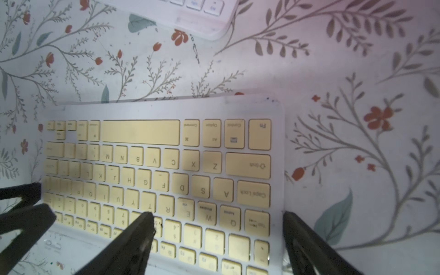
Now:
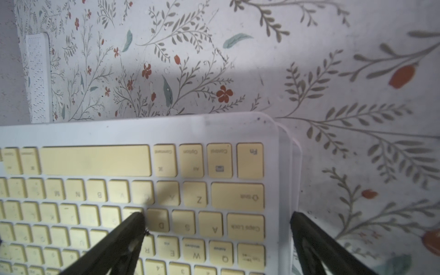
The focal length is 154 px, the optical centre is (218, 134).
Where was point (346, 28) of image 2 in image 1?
out of view
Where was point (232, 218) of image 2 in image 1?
moved
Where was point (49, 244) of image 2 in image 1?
moved
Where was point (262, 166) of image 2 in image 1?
moved
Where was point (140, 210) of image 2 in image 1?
moved
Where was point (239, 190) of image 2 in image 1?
moved
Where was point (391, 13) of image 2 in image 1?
out of view
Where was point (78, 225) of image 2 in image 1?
moved
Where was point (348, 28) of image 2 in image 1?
out of view
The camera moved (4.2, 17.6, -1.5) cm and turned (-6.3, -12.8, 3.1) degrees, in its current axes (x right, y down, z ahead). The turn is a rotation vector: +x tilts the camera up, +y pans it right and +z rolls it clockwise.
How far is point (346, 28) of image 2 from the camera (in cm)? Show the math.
Same point in image 1: out of view, so can't triangulate
Depth by eye ≈ 8.7 cm
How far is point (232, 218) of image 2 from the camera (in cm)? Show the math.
Same point in image 1: it moved, so can't triangulate
Depth by eye ≈ 9.1 cm
